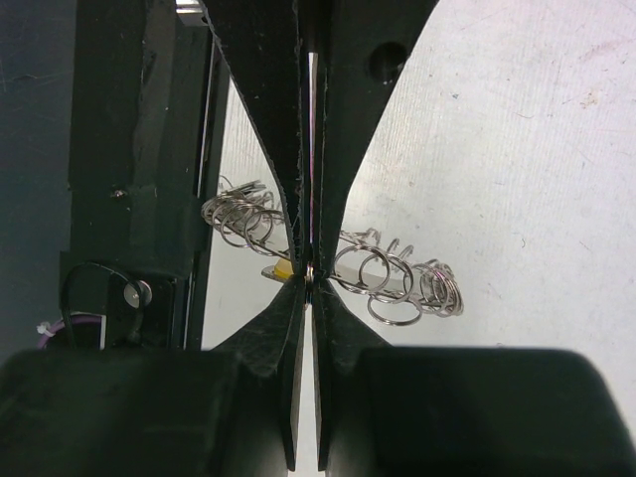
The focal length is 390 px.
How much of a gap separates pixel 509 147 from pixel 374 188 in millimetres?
138

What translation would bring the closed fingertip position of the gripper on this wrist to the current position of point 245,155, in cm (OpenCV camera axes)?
(-6.8, -10.1, 24.6)

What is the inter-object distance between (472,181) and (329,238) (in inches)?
12.17

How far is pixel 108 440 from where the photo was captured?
29mm

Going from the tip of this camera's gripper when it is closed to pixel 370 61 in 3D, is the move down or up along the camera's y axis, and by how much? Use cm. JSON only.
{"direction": "up", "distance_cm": 5.6}

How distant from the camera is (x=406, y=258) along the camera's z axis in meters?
0.400

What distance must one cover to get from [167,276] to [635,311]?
487 mm

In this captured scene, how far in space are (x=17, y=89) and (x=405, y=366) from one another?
50.6cm

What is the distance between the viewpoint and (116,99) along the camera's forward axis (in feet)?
1.288

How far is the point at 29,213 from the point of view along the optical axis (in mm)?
413

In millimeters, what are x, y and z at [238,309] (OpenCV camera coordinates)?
(-83, 77, 415)

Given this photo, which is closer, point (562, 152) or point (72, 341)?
point (562, 152)

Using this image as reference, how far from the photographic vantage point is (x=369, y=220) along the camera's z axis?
0.397 metres

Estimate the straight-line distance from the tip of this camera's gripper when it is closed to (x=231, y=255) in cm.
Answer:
27.3

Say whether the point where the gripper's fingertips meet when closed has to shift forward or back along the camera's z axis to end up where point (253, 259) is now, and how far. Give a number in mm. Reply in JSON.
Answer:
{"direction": "forward", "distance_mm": 258}

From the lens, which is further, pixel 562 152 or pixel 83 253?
pixel 83 253

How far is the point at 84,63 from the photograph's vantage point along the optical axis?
0.389 metres

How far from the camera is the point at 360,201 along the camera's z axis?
0.395 m

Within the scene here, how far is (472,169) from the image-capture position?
0.386 metres

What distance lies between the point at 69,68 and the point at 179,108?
0.119 m

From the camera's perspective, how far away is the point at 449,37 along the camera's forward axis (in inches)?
14.61

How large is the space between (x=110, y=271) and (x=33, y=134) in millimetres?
162

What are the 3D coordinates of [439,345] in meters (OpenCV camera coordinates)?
(0.130, 0.114, 0.411)

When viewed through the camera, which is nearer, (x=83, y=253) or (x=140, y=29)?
(x=140, y=29)

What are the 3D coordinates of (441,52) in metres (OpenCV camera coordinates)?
(0.121, -0.178, 0.373)
